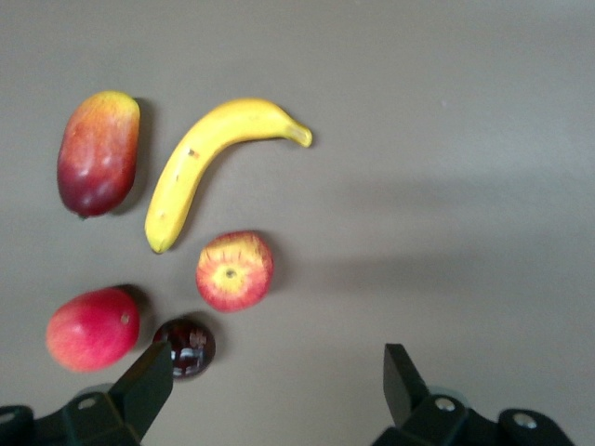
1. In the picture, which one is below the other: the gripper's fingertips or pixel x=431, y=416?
Pixel x=431, y=416.
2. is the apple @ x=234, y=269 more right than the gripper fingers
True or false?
False.
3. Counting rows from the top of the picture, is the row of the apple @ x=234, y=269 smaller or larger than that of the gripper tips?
Smaller.
